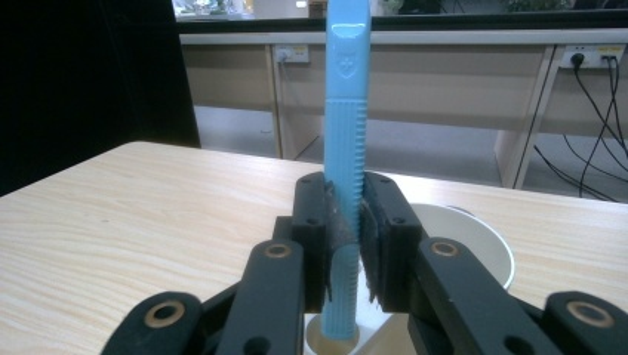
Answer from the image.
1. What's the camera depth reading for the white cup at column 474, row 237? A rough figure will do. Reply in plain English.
Approximately 7 inches.
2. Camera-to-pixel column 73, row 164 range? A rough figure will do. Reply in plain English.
Maybe 44 inches.
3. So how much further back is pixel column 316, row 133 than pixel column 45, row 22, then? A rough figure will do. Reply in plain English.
44 inches.
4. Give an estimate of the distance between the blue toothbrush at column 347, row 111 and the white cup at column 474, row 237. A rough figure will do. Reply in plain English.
Just about 5 inches.
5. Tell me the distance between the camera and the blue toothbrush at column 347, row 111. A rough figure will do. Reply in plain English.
The depth is 4 inches.
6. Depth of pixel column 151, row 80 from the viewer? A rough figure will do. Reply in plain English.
Its depth is about 51 inches.
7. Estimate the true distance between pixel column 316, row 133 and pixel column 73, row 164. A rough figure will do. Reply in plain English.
It's about 53 inches.
